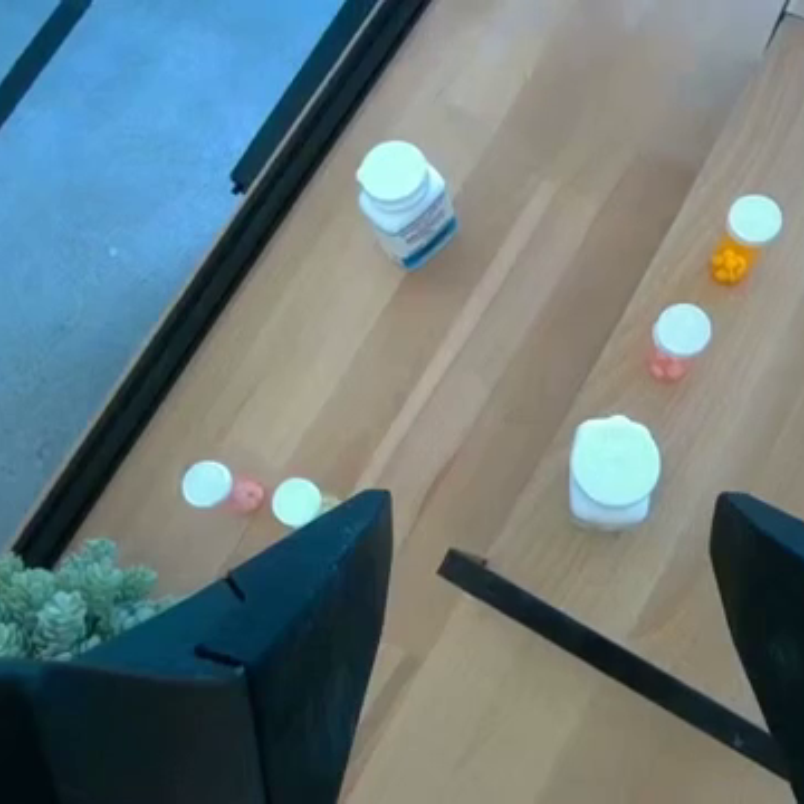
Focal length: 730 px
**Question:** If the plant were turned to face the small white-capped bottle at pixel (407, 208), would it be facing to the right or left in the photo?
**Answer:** right

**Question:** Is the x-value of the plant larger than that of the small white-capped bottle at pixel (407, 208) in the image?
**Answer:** no

